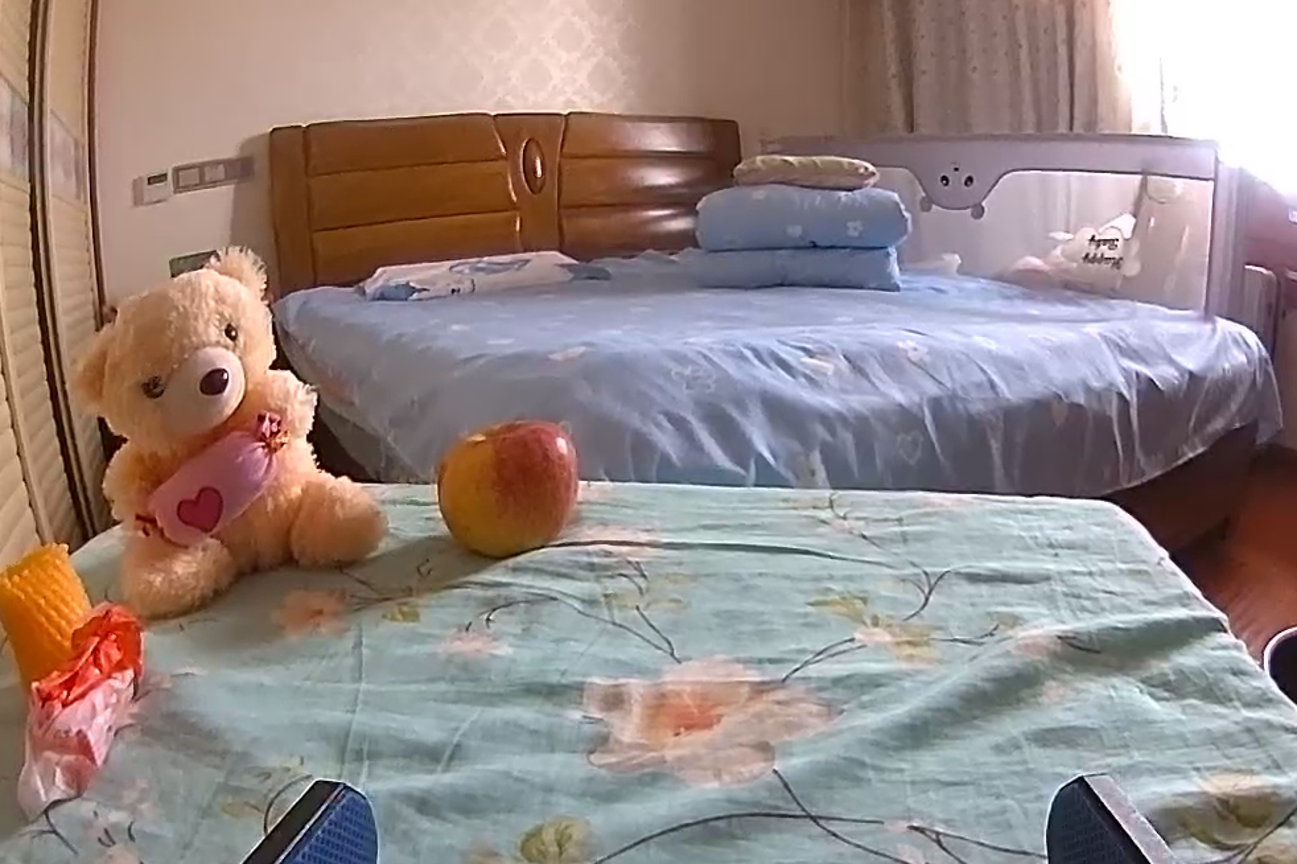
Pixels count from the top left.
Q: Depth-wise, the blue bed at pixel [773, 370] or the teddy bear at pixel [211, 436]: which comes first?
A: the teddy bear
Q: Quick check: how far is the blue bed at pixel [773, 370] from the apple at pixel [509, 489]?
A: 38.8 centimeters
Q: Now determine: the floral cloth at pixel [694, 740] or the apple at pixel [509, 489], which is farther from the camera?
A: the apple
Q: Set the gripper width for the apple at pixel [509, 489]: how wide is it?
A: 9.1 centimeters
